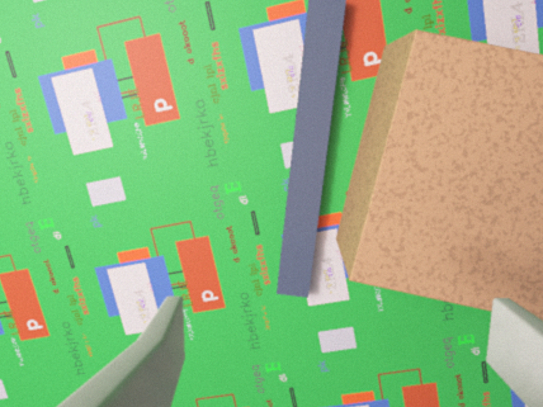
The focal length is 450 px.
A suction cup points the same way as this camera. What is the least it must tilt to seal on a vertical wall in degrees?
76
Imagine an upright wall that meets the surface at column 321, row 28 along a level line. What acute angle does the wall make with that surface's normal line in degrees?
0
